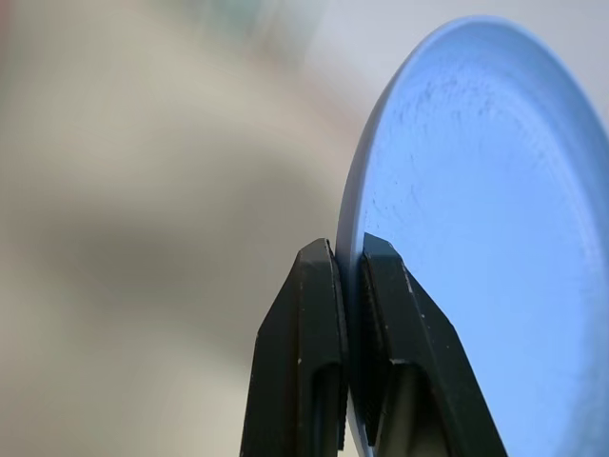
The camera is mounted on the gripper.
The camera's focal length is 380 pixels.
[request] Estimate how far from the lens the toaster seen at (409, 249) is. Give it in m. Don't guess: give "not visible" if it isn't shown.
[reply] not visible
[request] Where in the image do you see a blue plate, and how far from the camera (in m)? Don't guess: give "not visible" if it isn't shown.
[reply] (476, 238), 0.147 m
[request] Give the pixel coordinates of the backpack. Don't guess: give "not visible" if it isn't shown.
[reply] not visible
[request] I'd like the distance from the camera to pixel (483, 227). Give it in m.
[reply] 0.151 m
